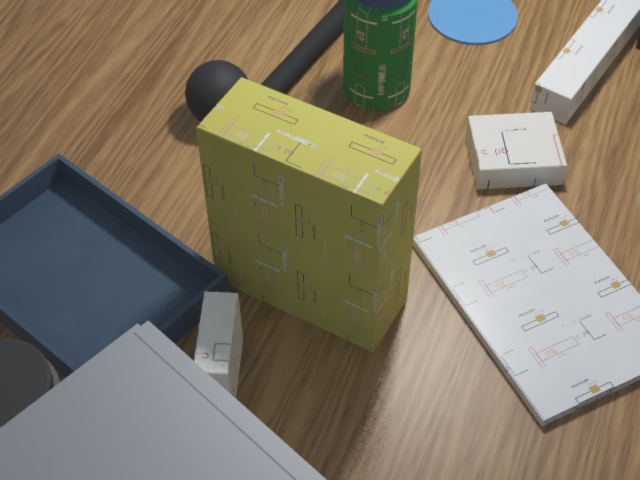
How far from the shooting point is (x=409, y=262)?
0.929 meters

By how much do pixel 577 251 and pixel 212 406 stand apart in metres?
0.464

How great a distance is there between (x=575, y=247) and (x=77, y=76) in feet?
1.797

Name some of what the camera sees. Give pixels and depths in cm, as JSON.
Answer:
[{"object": "tray", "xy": [91, 268], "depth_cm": 99.4}]

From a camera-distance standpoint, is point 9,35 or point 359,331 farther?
point 9,35

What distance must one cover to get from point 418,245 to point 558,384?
7.24 inches

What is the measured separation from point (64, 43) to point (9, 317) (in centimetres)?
38.6

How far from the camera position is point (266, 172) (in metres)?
0.832

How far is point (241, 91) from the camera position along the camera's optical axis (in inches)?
33.96

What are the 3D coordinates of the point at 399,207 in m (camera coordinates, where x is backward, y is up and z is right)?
(-0.831, 0.025, 0.061)

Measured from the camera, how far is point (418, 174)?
0.843 meters

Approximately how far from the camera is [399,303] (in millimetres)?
955

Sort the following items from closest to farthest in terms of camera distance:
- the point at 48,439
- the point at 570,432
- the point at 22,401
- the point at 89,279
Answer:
the point at 48,439 → the point at 22,401 → the point at 570,432 → the point at 89,279

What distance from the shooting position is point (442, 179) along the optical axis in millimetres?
1065

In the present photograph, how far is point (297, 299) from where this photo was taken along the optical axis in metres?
0.941

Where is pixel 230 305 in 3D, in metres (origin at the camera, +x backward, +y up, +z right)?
(-0.885, -0.053, -0.073)

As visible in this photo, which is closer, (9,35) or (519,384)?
(519,384)

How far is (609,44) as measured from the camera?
113.3cm
